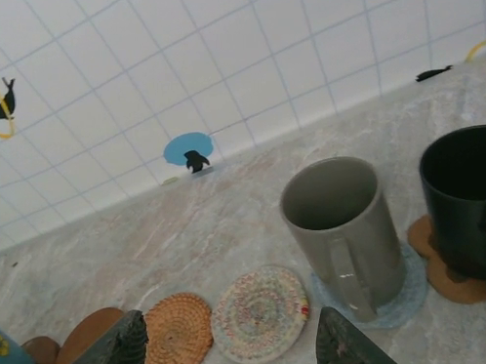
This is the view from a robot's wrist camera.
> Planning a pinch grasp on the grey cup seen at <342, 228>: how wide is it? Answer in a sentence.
It measures about 72 millimeters.
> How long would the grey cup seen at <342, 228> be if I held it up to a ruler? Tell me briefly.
Roughly 135 millimeters.
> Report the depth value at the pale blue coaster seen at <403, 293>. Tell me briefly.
Approximately 330 millimeters.
